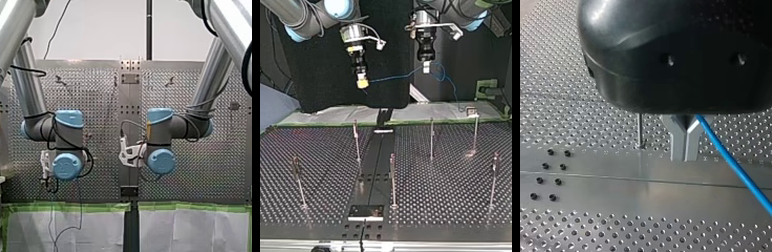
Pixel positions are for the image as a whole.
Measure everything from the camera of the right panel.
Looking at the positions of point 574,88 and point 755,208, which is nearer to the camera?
point 755,208

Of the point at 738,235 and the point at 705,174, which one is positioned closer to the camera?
the point at 738,235

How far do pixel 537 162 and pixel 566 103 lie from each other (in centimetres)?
15.4

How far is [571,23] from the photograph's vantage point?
0.890 meters

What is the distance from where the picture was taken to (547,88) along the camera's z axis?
702 mm

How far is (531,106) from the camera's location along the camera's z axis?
664 millimetres

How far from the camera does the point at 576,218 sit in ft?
1.608

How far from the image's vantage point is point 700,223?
48.4 cm

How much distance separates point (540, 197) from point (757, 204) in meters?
0.348

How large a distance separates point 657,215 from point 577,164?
17.0 centimetres

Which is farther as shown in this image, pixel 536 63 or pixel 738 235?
pixel 536 63

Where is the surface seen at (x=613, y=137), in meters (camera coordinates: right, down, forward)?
(-0.060, 0.021, 0.606)

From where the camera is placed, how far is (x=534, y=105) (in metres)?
0.666

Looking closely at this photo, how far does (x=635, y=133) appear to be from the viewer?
611 mm

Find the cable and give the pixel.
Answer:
[749,184]

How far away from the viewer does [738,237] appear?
46.5 centimetres

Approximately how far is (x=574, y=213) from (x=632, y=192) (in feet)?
0.316

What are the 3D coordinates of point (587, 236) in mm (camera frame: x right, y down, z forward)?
(-85, 163, 470)
